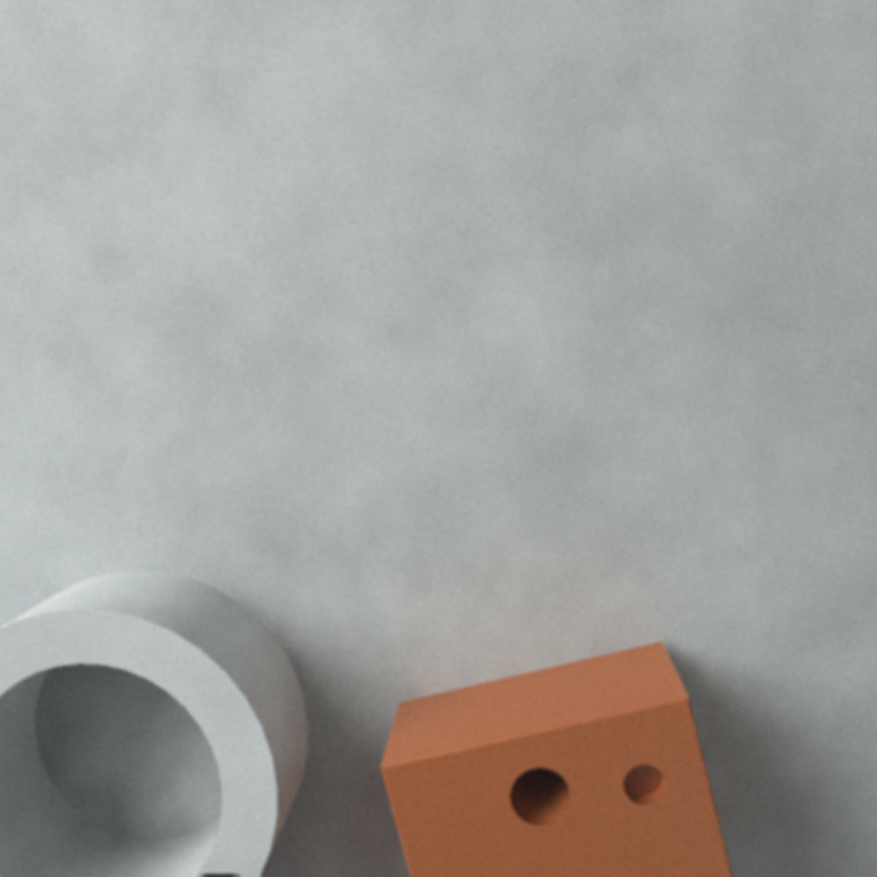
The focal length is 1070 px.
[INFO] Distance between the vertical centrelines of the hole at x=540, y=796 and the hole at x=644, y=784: 0.029 m
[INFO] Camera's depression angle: 83 deg
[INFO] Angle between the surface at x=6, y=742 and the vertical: 0 deg
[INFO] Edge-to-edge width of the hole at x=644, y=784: 0.012 m
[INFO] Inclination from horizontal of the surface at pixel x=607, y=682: 90 deg
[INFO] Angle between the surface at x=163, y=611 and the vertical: 0 deg
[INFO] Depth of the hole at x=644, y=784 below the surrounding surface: 0.006 m
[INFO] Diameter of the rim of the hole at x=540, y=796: 0.017 m
